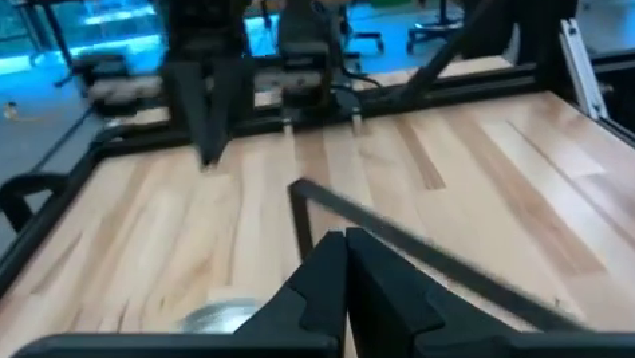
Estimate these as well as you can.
The spot at (513, 357) vs the spot at (40, 266), which is nearer the lens? Use a full sentence. From the camera's viewpoint, the closer of the spot at (513, 357) and the spot at (40, 266) is the spot at (513, 357).
The spot at (399, 212) vs the spot at (523, 132), which is nearer the lens? Use a full sentence. From the camera's viewpoint, the closer of the spot at (399, 212) and the spot at (523, 132) is the spot at (399, 212).
The spot at (602, 146) vs the spot at (216, 262), which is nearer the lens? Use a full sentence. From the camera's viewpoint, the closer of the spot at (602, 146) and the spot at (216, 262) is the spot at (216, 262).
What's the z-distance of the spot at (52, 110) from the camera in inches? Use a full sentence. The spot at (52, 110) has a depth from the camera of 139.0 in.
Find the real distance, not the image one, between the spot at (513, 357) and the spot at (602, 146). I need it in inches. Use a full sentence. The 3D distance between the spot at (513, 357) and the spot at (602, 146) comes to 23.9 in.
how far between the spot at (399, 212) and the spot at (52, 110)
I need it in inches. Use a full sentence. The spot at (399, 212) and the spot at (52, 110) are 152.5 in apart.
